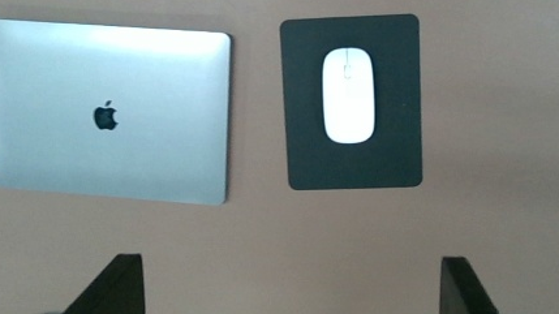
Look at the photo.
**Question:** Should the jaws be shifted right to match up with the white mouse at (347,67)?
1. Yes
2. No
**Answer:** 1

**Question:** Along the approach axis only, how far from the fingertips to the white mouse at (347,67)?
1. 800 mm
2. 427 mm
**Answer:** 2

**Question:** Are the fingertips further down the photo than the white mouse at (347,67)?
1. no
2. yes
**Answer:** 2

